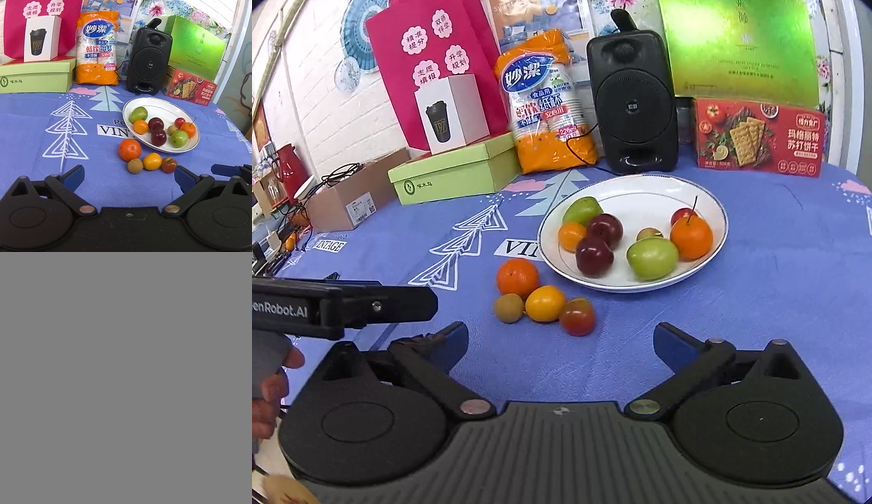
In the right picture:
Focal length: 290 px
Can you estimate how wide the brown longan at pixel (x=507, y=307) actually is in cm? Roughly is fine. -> ~3 centimeters
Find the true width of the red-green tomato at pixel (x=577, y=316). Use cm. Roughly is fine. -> ~3 centimeters
